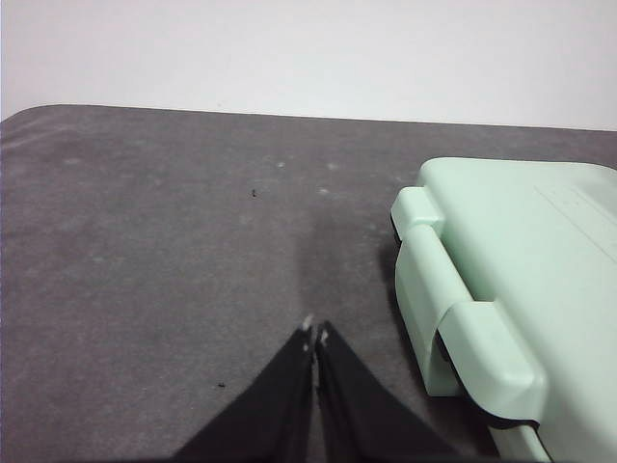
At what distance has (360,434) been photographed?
70 mm

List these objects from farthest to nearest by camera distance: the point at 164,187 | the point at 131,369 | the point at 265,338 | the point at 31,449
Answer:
the point at 164,187 → the point at 265,338 → the point at 131,369 → the point at 31,449

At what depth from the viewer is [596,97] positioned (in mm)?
714

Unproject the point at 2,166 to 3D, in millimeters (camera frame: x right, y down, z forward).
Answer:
(-331, -69, 464)

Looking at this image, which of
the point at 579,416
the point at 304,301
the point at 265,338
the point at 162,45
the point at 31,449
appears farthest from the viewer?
the point at 162,45

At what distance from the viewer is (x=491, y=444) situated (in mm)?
231

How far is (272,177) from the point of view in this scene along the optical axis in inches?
19.31

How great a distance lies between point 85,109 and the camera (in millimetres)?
642

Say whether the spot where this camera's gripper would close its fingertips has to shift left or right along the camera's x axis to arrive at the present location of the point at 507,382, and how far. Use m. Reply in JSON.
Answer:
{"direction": "right", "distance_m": 0.075}

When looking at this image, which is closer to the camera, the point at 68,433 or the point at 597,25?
the point at 68,433

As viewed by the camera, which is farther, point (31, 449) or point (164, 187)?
point (164, 187)

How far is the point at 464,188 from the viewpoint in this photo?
0.296m

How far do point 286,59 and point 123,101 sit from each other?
252mm

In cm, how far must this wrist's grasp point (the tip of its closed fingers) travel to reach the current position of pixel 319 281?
20.6

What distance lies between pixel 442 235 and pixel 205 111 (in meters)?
0.508

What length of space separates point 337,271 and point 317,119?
0.391 metres

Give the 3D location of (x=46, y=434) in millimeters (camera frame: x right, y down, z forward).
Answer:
(-135, 102, 219)

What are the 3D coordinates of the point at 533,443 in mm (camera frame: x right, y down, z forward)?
(85, 83, 172)

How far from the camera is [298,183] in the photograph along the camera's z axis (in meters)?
0.483

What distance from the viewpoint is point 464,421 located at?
24.3cm

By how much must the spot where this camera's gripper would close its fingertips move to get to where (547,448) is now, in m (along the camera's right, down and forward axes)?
(0.089, 0.056, 0.036)

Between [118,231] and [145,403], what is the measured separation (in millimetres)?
181

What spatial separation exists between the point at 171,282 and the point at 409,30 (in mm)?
519

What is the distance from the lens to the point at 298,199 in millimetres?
452

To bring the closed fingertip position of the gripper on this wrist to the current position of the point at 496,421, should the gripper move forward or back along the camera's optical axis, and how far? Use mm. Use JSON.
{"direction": "forward", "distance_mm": 44}

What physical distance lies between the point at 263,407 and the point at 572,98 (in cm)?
80.3

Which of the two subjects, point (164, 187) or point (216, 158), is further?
point (216, 158)
